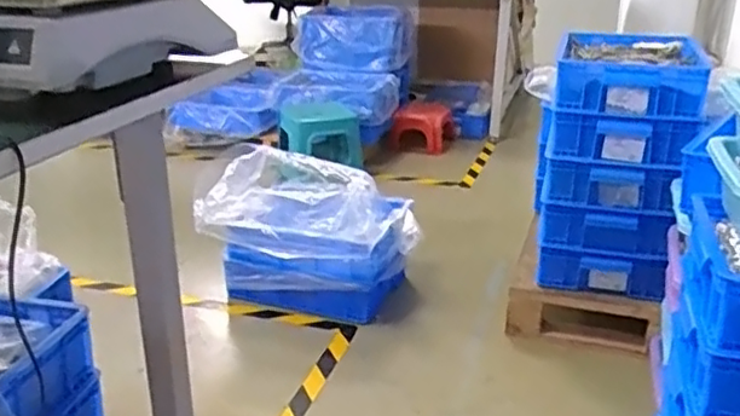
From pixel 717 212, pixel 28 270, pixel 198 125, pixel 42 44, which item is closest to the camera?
pixel 42 44

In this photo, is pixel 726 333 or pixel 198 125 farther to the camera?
pixel 198 125

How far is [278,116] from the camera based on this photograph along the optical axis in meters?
2.702

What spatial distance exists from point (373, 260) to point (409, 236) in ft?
0.408

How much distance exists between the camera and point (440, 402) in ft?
5.072

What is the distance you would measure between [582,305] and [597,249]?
144 millimetres

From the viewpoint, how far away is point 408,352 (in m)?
1.660

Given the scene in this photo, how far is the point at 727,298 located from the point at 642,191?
69.8 centimetres

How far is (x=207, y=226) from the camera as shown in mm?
1734

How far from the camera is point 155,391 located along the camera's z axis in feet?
3.236

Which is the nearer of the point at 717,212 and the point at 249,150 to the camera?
the point at 717,212

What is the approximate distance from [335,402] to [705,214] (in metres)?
0.797

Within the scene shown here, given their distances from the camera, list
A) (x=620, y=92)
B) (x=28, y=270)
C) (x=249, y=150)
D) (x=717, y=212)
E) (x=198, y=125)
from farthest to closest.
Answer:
(x=198, y=125), (x=249, y=150), (x=28, y=270), (x=620, y=92), (x=717, y=212)

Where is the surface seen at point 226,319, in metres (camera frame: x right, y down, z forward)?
(-0.357, 0.278, 1.831)

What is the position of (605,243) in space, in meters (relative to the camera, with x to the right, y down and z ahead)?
(0.517, 0.078, 1.616)

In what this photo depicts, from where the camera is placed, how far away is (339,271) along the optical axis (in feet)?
5.732

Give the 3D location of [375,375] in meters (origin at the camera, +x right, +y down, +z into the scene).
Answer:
(0.012, 0.360, 1.582)

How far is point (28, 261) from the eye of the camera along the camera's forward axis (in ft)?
5.563

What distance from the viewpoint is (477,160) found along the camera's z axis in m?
2.839

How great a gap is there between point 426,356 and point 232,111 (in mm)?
1371

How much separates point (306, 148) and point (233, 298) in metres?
0.705

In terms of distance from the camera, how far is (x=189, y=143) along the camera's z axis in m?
2.786

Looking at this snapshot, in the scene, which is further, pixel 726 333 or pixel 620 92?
pixel 620 92
